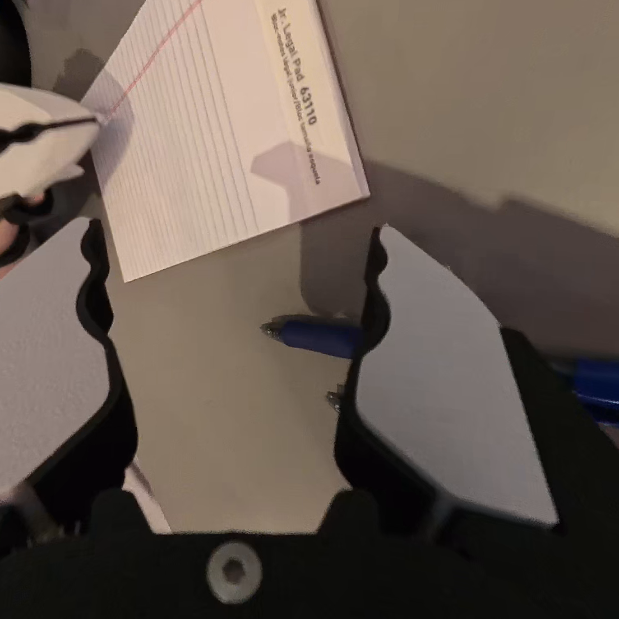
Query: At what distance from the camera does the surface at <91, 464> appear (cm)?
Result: 6.6 centimeters
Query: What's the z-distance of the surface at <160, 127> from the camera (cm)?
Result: 22.1 centimeters
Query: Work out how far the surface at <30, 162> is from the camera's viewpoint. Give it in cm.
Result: 20.8 centimeters
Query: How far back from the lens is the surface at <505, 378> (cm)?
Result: 8.6 centimeters
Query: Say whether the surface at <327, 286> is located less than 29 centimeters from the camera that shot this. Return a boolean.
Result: true
